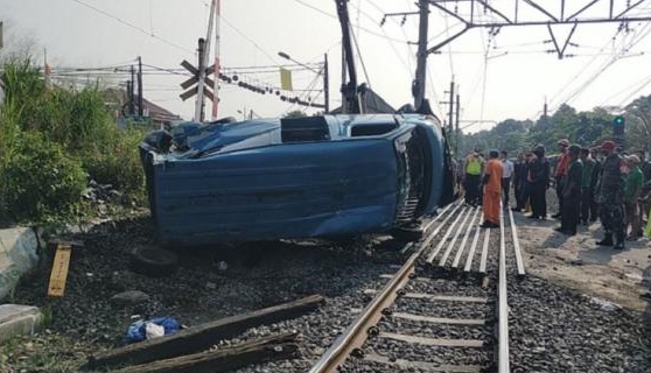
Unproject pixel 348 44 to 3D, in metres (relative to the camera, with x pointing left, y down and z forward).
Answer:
(-0.40, -2.51, 9.88)

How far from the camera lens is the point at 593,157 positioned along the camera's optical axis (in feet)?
40.8

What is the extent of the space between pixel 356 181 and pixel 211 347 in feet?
9.62

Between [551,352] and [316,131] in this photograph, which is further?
[316,131]

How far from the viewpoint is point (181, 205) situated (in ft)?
20.1

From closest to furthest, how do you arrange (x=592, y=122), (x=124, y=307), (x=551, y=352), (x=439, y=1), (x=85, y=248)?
(x=551, y=352)
(x=124, y=307)
(x=85, y=248)
(x=439, y=1)
(x=592, y=122)

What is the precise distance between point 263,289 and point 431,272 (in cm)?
209

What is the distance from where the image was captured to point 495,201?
448 inches

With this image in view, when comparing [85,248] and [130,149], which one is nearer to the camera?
[85,248]

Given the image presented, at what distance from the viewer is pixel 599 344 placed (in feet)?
14.5

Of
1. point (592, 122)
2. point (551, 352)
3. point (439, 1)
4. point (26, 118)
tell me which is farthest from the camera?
point (592, 122)

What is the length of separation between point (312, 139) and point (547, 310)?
3.29m

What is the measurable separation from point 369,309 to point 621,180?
249 inches

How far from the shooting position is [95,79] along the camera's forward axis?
359 inches

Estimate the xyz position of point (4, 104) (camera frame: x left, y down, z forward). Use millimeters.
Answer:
(3847, -985, 6743)

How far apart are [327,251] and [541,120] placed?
74610 mm

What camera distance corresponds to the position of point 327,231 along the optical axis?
21.8 feet

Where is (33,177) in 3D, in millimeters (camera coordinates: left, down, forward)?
(3177, -96, 6128)

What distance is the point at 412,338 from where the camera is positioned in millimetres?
4369

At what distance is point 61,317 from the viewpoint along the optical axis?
489 centimetres

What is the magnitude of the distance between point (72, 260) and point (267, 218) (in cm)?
207

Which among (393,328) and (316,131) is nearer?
(393,328)

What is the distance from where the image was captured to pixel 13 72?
788 cm
